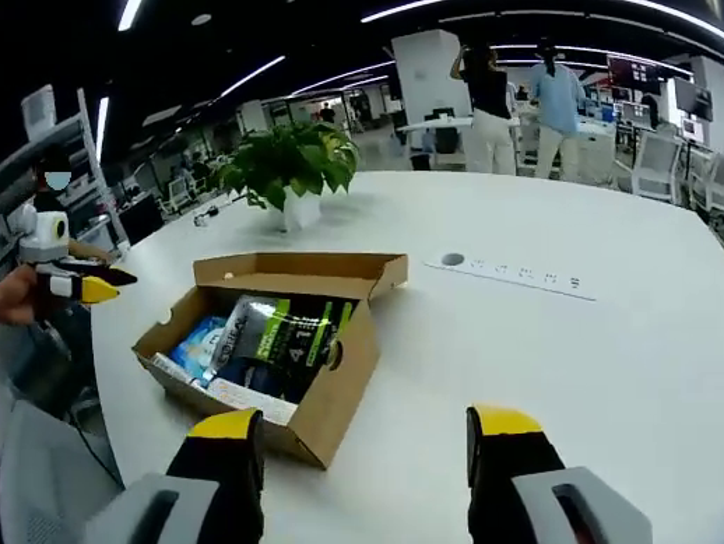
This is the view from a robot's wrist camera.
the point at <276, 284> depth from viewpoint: 40.4 centimetres
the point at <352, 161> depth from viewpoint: 76.9 centimetres
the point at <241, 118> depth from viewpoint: 537.2 centimetres
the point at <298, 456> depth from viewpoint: 23.2 centimetres
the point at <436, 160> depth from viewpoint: 413.4 centimetres
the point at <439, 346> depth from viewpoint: 33.5 centimetres
